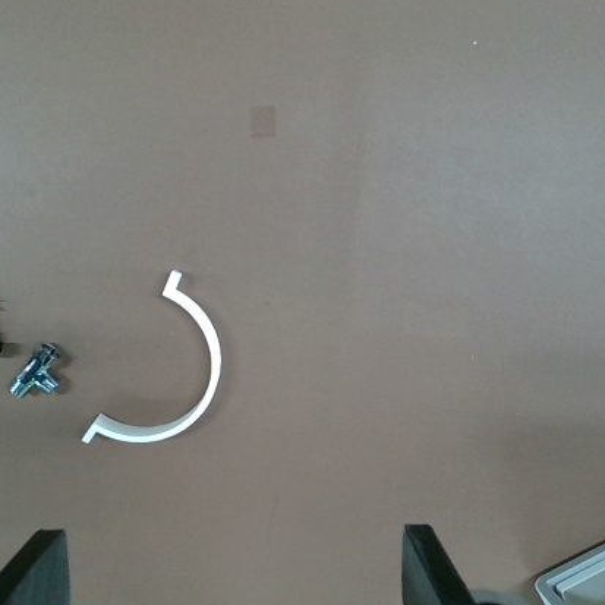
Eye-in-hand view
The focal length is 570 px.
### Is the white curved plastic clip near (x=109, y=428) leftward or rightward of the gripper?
Left.

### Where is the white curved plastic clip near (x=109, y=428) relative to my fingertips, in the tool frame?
15.9 cm left, 7.9 cm down and 40.8 cm forward.

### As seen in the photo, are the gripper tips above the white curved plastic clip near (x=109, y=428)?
No.

